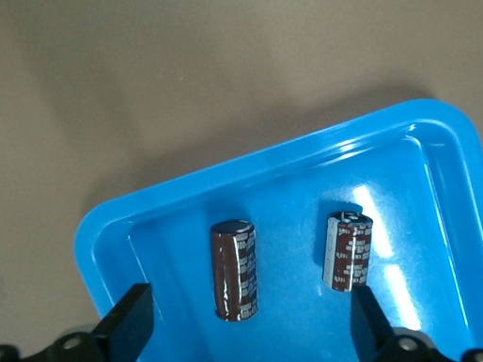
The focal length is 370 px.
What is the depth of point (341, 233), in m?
0.229
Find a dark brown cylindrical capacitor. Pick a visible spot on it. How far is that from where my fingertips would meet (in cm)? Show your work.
Where the fingertips would meet: pixel (251, 307), depth ≈ 16.4 cm
Dark brown cylindrical capacitor: pixel (232, 236), depth ≈ 22.6 cm
Ahead = object depth - fingertip depth = 22.6 - 16.4 = 6.2 cm
Right of the fingertips ≈ -1.6 cm
Down from the fingertips ≈ -2.1 cm
Total distance = sqrt(ahead^2 + right^2 + down^2) = sqrt(6.2^2 + (-1.6)^2 + (-2.1)^2) = 6.7 cm
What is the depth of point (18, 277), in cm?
27.0
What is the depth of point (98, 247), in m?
0.233
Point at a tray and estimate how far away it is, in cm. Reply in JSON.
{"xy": [404, 165], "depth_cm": 24.5}
